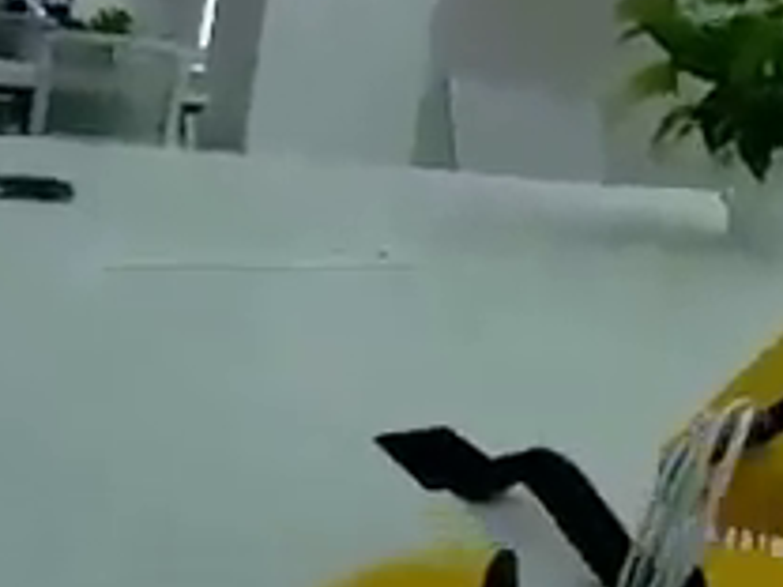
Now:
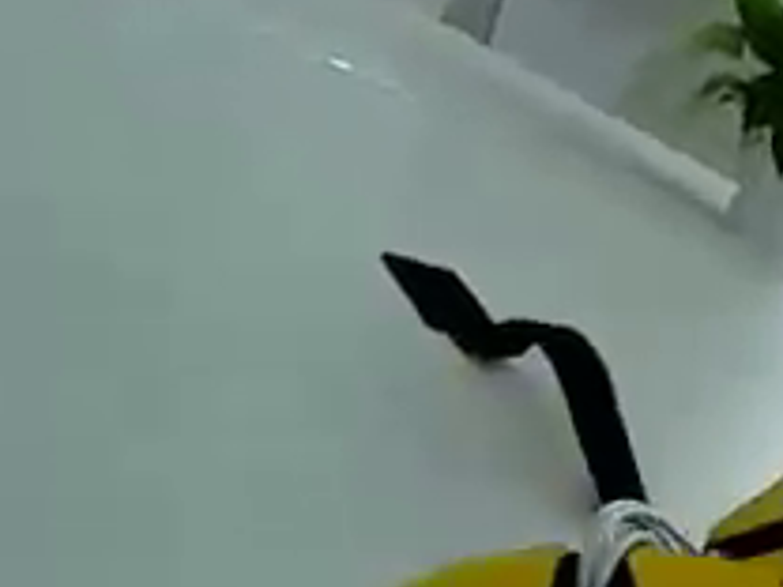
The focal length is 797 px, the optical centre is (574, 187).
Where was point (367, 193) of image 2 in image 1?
[357, 371]
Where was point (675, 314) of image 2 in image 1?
[686, 365]
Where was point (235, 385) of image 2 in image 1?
out of view
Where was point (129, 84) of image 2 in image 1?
[116, 365]
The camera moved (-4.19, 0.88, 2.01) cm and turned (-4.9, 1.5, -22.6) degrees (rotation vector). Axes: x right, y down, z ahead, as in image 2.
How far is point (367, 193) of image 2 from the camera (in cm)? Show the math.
In image 1: (357, 371)
Lens distortion: too large to triangulate
Depth ~ 33.2 cm
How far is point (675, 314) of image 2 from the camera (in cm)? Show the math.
In image 1: (686, 365)
Lens distortion: small
Without the rotation = (686, 365) rotated by (4.9, -1.5, 22.6) degrees = (601, 321)
Disparity in x = 601 - 675 = -74 px
Pixels from centre = 601 - 574 = 27 px
Depth = (focal length * move right - pixels from centre * move ahead) / disparity = (797 * (-4.19) - 27 * 2.01) / (-74) = (-3339.43 - 54.27) / (-74) = -3393.7 / (-74) = 45.9 cm
